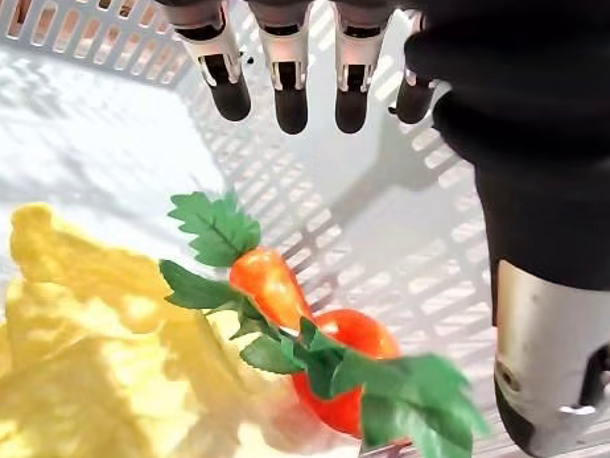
Does the yellow leafy vegetable at pixel column 73, row 399 fall at a range of less than 9.9in from the camera?
[a] No
[b] Yes
b
Find the depth of the point at column 42, row 124.
[a] 3.8in
[b] 11.0in
[c] 6.4in
b
Does the point at column 441, row 4 lie farther from the camera than the point at column 42, row 448?
[a] No
[b] Yes
a
distance from camera to the point at column 135, row 413?
[a] 3.9in
[b] 12.0in
[c] 6.8in
c
